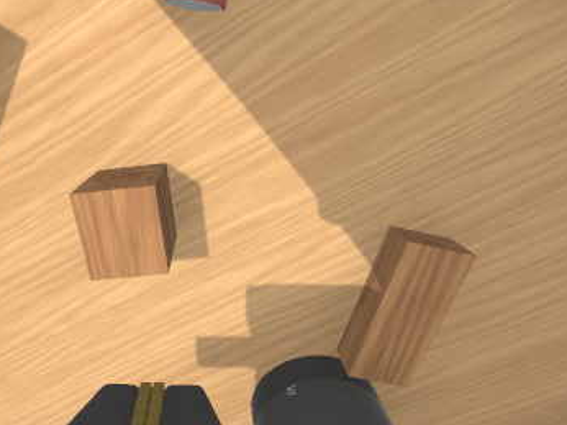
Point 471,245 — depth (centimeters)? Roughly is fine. Roughly 17 cm from the viewpoint.
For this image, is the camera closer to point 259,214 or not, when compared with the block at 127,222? Nope.
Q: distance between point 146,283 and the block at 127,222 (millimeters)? roughly 50 mm
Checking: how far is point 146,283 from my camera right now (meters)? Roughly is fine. Point 146,283 sits about 0.15 m away.
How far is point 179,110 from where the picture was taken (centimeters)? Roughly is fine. 14 cm.
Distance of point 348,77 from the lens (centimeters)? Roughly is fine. It's roughly 14 cm from the lens.
